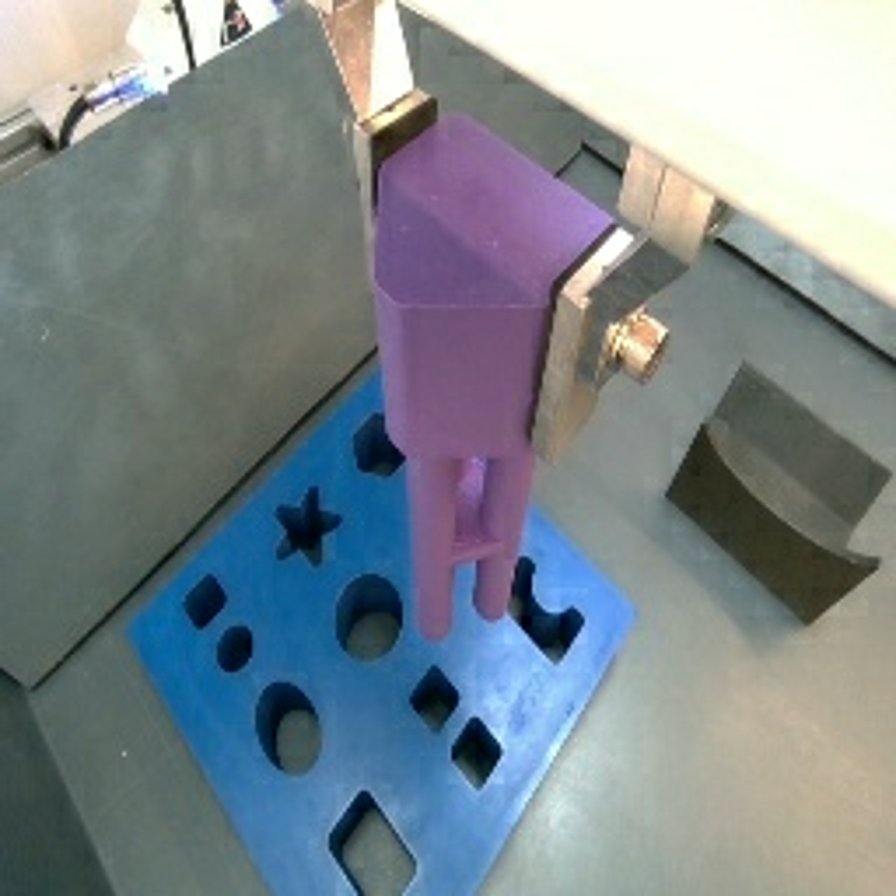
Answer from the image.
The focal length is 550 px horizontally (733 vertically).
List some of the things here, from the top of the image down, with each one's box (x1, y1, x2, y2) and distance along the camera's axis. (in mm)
1. dark gray curved block: [668, 364, 889, 623]; 435 mm
2. blue shape sorting board: [130, 378, 634, 896]; 332 mm

